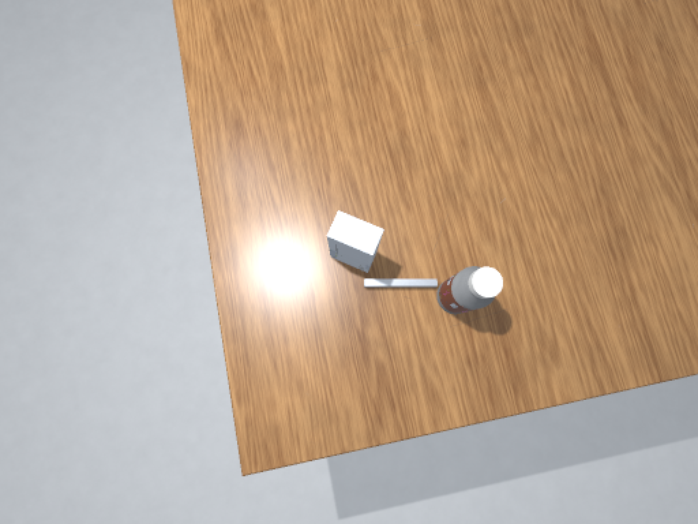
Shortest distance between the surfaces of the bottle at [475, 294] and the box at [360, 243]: 9.0 cm
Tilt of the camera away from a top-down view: 11 deg
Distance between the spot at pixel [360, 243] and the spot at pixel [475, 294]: 12.4 cm
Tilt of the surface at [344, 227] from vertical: 90 deg
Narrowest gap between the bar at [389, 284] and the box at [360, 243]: 1.0 cm
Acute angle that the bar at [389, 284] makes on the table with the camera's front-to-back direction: 89 deg
